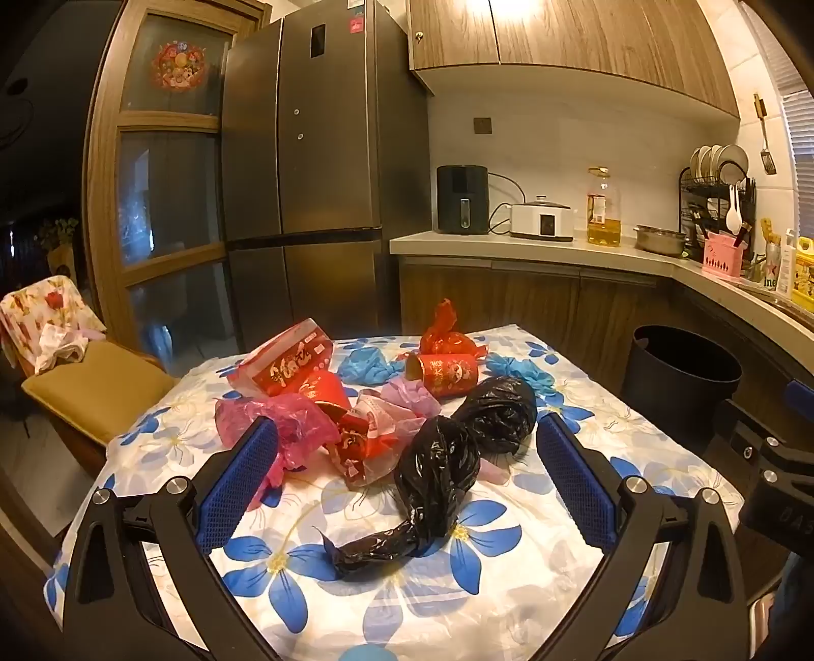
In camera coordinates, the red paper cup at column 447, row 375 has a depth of thirty-eight centimetres.
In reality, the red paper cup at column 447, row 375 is five centimetres wide.
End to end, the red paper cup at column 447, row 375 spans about ten centimetres.
